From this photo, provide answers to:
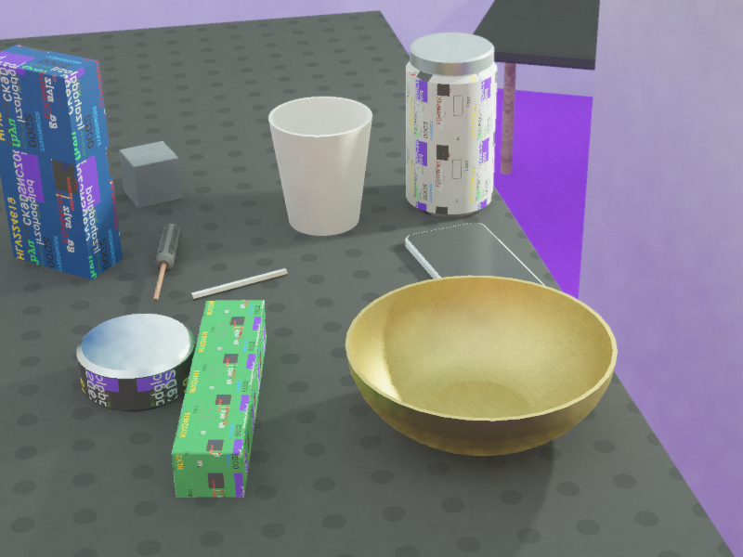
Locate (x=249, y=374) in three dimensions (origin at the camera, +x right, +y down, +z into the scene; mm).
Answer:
(-84, 66, 922)

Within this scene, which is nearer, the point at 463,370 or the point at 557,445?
the point at 557,445

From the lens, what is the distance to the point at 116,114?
142.7 cm

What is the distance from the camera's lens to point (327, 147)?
1.12 metres

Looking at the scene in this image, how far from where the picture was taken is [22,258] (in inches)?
45.02

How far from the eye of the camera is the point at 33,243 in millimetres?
1128

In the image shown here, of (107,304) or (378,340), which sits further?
(107,304)

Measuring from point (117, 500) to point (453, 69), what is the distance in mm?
481

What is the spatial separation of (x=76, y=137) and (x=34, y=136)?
0.133 ft

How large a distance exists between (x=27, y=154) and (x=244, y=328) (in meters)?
0.26

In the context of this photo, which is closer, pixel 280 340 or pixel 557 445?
pixel 557 445

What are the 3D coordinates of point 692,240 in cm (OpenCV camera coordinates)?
(37.8, -4.4, 157.1)

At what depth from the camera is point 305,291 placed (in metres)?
1.09

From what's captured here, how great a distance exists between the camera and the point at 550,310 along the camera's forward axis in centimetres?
97.2

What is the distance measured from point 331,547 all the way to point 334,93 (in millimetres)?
750

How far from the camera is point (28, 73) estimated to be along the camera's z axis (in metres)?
1.04

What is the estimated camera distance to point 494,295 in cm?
98.8

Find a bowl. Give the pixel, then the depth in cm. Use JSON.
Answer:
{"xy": [480, 362], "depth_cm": 98.1}
